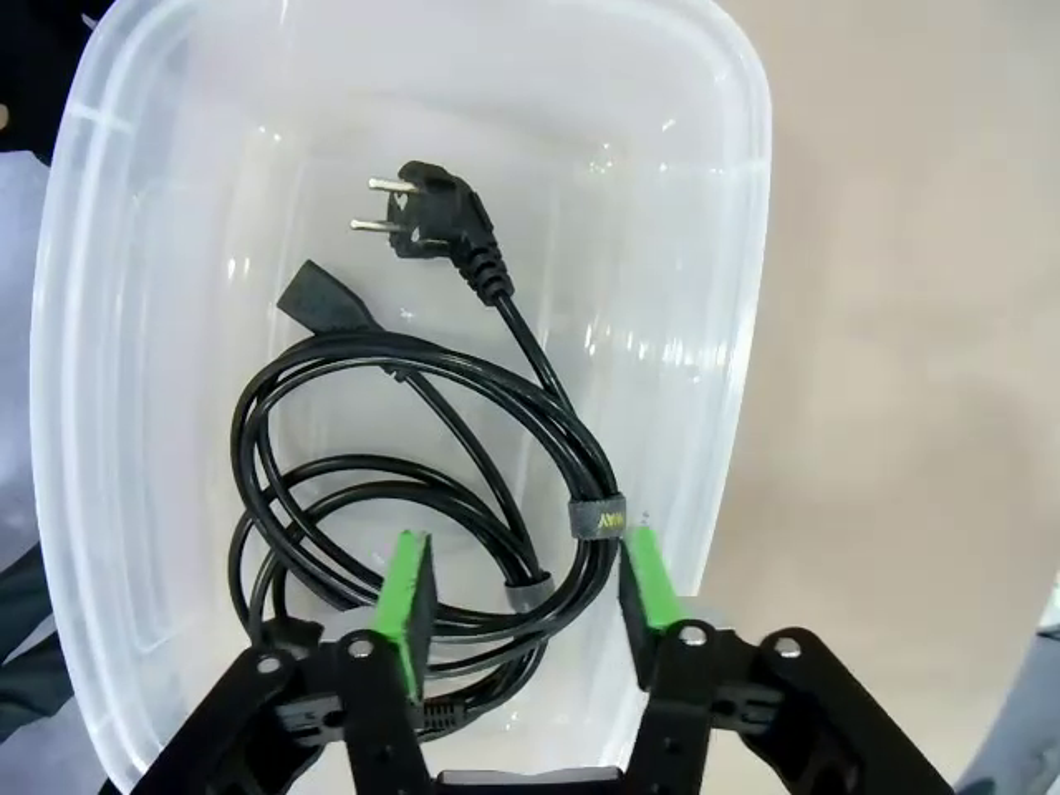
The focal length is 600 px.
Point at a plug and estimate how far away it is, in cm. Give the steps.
Location: (436, 216)
Edge pixels: (429, 256), (468, 185)
Size in pixels = sqrt((468 - 429)^2 + (256 - 185)^2) = 81 px
True size: about 2.9 cm
Depth = focal length * true size / size in pixels = 600 * 2.9 / 81 = 21.5 cm
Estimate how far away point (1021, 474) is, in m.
0.289
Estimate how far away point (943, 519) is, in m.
0.291
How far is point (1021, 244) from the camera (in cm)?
26.2
